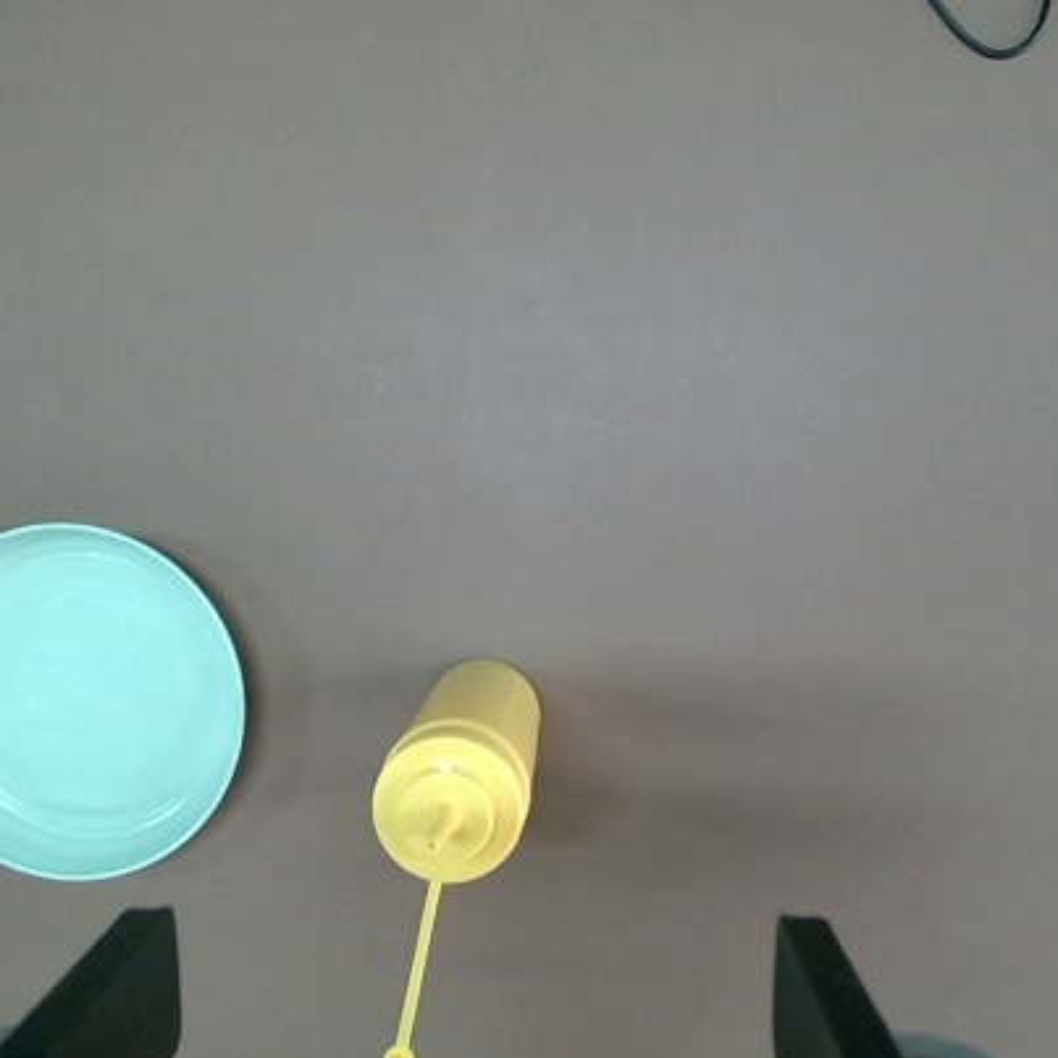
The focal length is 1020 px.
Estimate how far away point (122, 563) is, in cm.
56.2
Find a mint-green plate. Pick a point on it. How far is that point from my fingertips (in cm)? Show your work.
Where the fingertips would meet: pixel (485, 941), depth ≈ 16.4 cm
Mint-green plate: pixel (64, 665), depth ≈ 57.1 cm
Ahead = object depth − fingertip depth = 57.1 − 16.4 = 40.7 cm
Right of the fingertips ≈ -26.5 cm
Down from the fingertips ≈ -0.6 cm
Distance = √(ahead² + right² + down²) = √(40.7² + (-26.5)² + (-0.6)²) = 48.6 cm
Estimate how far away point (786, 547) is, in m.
0.551
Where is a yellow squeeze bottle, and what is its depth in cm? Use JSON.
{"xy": [450, 802], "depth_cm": 39.4}
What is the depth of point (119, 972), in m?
0.129
